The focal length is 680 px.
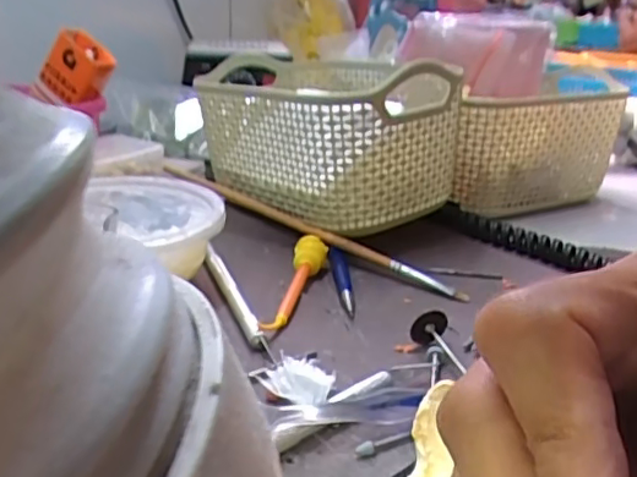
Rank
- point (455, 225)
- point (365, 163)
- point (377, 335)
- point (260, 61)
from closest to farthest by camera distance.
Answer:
point (377, 335) < point (365, 163) < point (455, 225) < point (260, 61)

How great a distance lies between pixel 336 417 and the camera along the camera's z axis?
228 mm

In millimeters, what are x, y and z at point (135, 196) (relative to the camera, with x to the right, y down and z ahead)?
(-98, -23, 362)

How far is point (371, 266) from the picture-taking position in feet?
1.21

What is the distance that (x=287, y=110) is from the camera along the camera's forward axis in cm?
37.1

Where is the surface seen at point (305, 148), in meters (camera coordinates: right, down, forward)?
(-0.007, -0.049, 0.369)

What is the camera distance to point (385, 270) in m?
0.37

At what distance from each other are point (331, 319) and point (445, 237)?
133 millimetres

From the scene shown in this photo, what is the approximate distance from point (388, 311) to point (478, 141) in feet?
0.50

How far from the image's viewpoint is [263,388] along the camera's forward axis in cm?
25.5

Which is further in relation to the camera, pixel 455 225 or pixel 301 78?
pixel 301 78

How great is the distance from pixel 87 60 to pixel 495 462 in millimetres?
419

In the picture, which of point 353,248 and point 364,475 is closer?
point 364,475

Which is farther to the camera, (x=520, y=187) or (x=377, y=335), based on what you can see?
(x=520, y=187)

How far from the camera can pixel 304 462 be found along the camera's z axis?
0.741 feet

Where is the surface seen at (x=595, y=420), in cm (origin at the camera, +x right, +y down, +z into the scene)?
(4.7, 3.1, 11.4)

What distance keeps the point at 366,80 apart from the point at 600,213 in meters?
0.20

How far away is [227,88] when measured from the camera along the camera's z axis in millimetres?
418

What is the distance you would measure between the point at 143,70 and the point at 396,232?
529 mm

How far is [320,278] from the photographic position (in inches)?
14.14

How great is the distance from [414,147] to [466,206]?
90mm

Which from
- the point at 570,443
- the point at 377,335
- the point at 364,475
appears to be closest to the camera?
the point at 570,443

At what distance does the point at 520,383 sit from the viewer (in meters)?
0.12
